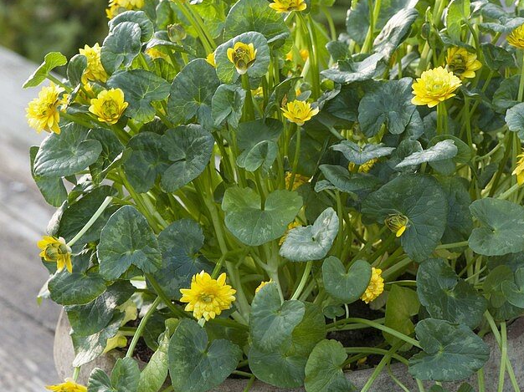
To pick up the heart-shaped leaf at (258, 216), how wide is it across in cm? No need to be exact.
4 centimeters.
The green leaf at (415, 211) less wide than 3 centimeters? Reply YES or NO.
NO.
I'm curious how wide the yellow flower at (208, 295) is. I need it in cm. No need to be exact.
3 centimeters.
